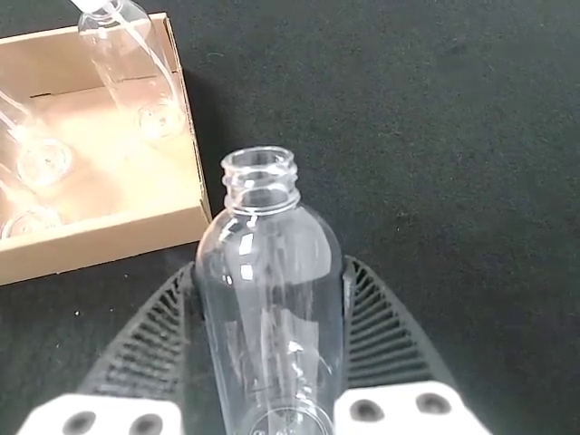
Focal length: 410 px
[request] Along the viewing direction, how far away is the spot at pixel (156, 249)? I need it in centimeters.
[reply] 26.9 cm
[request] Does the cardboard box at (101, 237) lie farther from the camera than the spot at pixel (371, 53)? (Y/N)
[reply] N
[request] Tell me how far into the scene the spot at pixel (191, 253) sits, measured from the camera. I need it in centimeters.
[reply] 26.9 cm
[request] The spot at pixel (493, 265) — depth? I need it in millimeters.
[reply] 259 mm
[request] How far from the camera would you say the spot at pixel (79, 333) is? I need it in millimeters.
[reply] 249 mm
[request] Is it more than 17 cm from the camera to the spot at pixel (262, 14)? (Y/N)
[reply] Y
